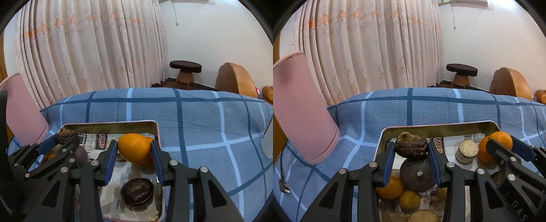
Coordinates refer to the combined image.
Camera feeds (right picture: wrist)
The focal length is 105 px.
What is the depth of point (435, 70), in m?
1.944
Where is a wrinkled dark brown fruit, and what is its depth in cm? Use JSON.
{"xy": [411, 147], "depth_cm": 10.5}
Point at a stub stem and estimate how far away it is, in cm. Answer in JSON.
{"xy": [420, 173], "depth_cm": 9.8}
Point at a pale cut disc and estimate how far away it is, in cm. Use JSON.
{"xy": [468, 148], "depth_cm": 13.3}
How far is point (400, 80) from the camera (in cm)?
122.6
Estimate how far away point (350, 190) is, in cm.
5.5
